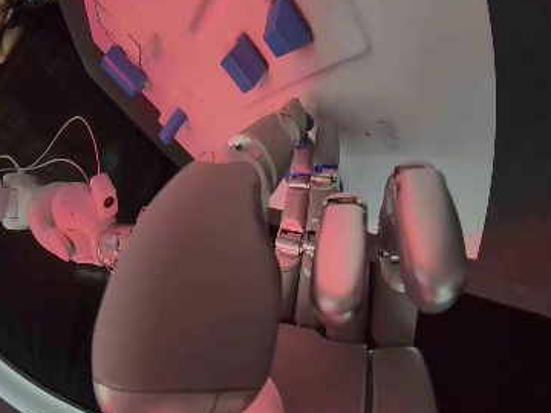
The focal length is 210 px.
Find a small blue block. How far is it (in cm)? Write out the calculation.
Pixel: (245, 66)
Edges: (232, 48), (258, 80)
Span in pixels = sqrt((258 - 232)^2 + (80 - 48)^2) = 41 px
Physical span ≈ 2.0 cm
Distance from the camera = focal length * physical span / span in pixels = 210 * 2.0 / 41 = 10.2 cm
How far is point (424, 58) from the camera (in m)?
0.06
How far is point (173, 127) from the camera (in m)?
0.23
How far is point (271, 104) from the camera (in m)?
0.15
